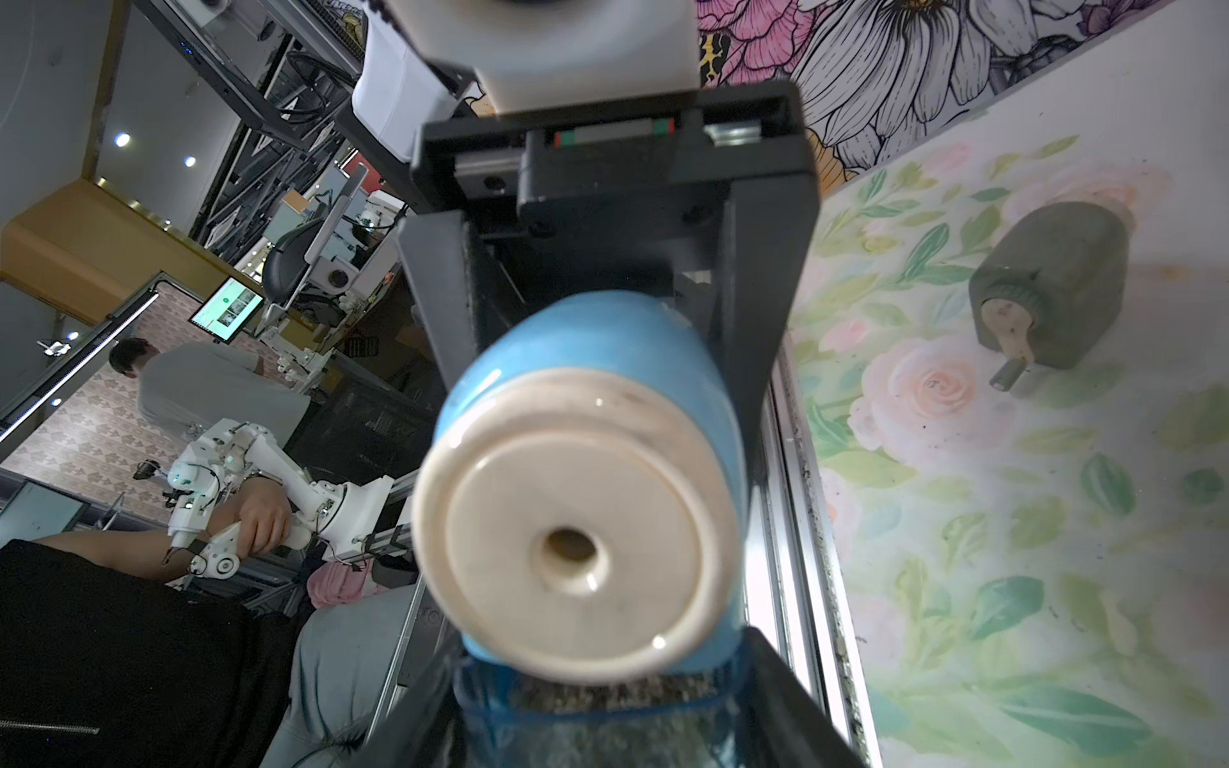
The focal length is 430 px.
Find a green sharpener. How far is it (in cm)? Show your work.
Pixel: (1058, 287)
Opposite edges: (1033, 211), (1076, 363)
Span in the image = sqrt((1076 - 1033)**2 + (363 - 211)**2) = 158 px
Actual span ~ 9.6 cm
Depth = focal length * actual span / span in the image = 430 * 9.6 / 158 = 26.1 cm
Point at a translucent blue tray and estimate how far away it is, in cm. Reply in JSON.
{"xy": [597, 722], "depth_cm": 7.0}
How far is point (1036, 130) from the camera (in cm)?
39.2
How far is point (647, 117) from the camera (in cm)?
10.7
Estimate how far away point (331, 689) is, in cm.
73.4
